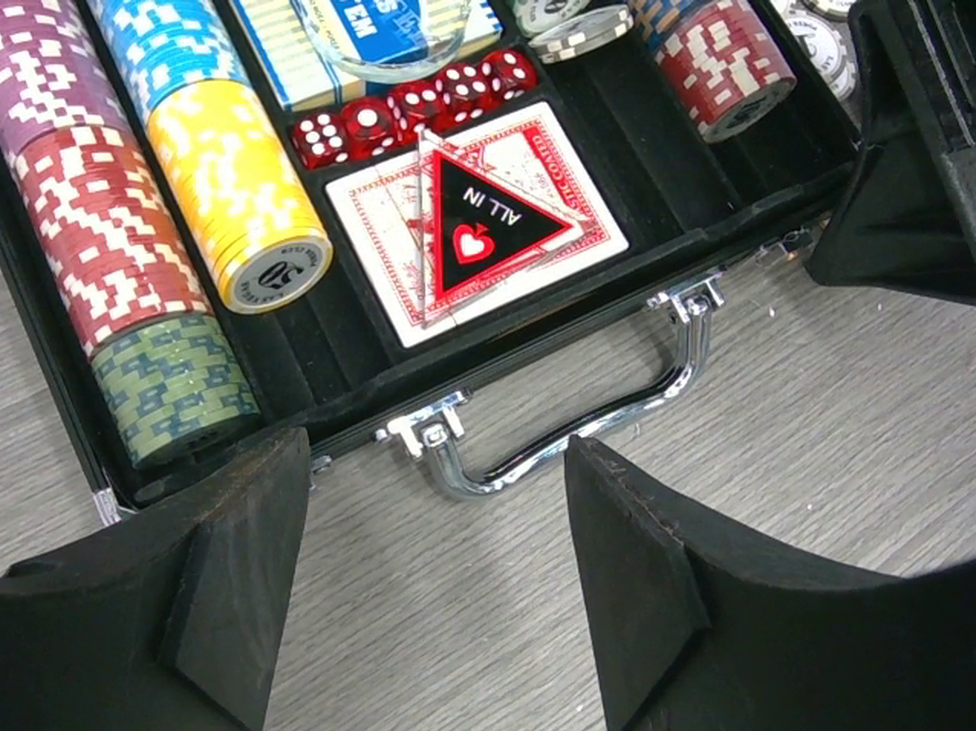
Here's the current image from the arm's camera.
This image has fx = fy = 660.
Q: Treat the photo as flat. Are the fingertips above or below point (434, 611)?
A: above
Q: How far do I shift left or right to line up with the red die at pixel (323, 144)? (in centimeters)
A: 3.9 to the left
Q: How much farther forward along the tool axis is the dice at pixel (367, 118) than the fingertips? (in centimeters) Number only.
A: 13.9
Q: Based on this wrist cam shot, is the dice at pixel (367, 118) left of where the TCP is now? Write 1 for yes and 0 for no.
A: 1
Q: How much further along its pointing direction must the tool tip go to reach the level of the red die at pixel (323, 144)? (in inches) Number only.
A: 5.0
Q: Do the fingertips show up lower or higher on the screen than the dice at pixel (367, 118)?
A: lower
